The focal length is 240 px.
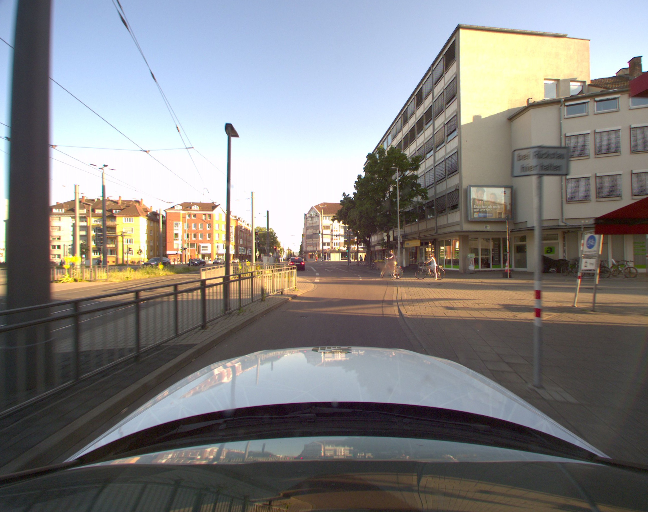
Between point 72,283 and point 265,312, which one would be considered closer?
point 265,312

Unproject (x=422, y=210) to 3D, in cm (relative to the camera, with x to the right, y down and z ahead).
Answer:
(1025, -473, 2658)

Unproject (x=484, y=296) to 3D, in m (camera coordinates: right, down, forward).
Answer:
(5.66, 1.52, 8.82)

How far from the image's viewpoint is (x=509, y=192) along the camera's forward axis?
63.6 feet

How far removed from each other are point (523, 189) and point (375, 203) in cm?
1162

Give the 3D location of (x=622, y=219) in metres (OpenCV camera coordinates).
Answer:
(6.01, -0.70, 4.96)

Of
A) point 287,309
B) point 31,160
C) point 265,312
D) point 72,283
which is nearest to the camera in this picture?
point 31,160

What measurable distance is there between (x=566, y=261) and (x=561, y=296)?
9.84 m

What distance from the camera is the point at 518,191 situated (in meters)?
19.5

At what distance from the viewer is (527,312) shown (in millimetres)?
6210

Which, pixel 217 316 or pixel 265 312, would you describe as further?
pixel 265 312

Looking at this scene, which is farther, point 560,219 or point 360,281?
point 560,219

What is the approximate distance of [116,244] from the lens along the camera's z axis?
72784mm

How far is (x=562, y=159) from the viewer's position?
271 centimetres

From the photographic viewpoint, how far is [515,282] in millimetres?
13729

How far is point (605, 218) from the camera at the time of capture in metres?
4.95

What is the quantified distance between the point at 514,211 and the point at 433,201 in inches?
257

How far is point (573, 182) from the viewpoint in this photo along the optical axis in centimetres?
1748

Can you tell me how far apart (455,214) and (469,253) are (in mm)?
3499

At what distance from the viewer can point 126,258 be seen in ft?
240

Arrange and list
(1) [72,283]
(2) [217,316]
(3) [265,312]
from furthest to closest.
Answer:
(1) [72,283]
(3) [265,312]
(2) [217,316]

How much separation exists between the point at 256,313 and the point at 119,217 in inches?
3607

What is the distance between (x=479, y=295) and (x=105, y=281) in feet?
64.4
